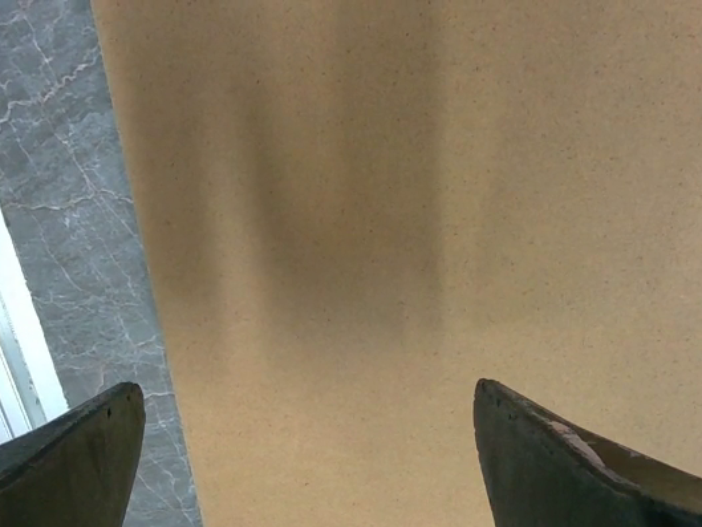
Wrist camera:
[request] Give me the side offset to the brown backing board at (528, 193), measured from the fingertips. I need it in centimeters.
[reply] 6.0 right
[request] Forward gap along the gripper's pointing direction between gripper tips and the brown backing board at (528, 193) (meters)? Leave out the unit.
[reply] 0.042
